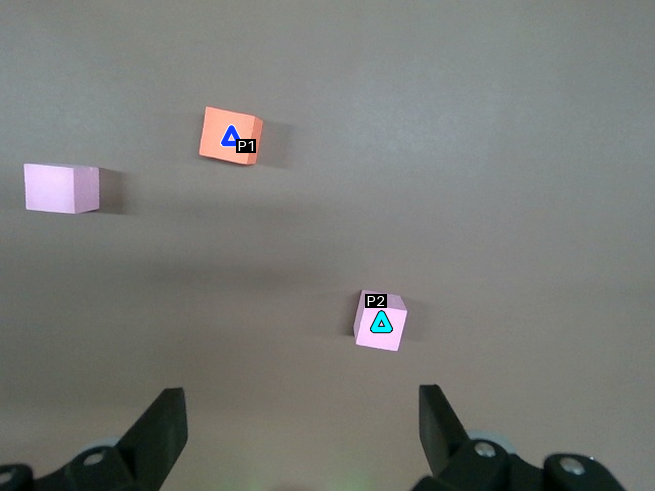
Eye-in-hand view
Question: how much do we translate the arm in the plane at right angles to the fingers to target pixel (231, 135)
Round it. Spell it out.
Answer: Left by four inches; up by six inches

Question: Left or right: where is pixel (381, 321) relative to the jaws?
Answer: Right

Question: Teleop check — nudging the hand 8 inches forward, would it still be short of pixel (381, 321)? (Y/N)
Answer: Y

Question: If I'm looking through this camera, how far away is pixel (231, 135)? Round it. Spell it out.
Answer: Nineteen inches

